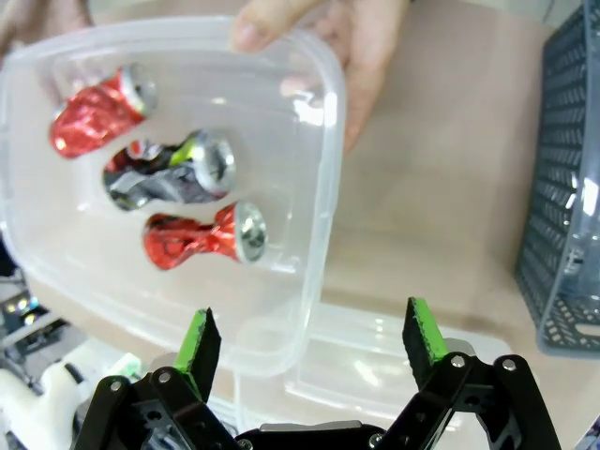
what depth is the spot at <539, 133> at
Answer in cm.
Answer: around 28.0 cm
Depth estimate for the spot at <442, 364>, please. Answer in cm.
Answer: around 9.7 cm
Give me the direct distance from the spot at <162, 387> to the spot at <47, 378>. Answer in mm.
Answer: around 743 mm
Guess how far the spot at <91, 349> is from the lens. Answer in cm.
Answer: around 68.1 cm
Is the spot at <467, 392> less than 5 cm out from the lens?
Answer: no
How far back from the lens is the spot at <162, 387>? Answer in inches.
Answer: around 3.5 in
